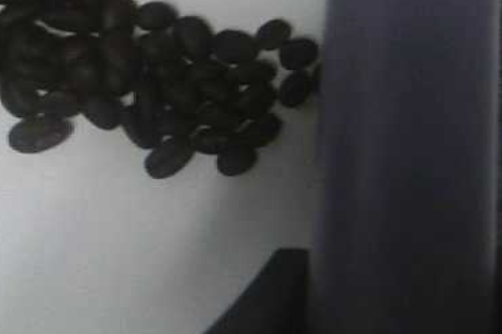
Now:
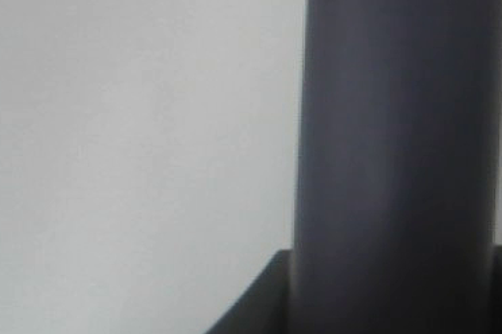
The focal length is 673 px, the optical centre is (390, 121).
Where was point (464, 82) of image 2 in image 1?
moved
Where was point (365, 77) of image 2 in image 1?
moved
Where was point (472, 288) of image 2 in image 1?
on the gripper
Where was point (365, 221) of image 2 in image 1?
moved
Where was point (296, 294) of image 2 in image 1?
on the gripper
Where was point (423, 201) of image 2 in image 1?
moved
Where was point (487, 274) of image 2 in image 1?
on the gripper
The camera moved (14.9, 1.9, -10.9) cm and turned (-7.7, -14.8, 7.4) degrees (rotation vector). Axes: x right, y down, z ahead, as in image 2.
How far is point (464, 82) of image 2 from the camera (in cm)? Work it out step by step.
Same point in image 1: it moved, so can't triangulate
Depth by eye: about 9.0 cm
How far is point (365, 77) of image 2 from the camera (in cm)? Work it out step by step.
Same point in image 1: it moved, so can't triangulate
Depth by eye: about 8.8 cm
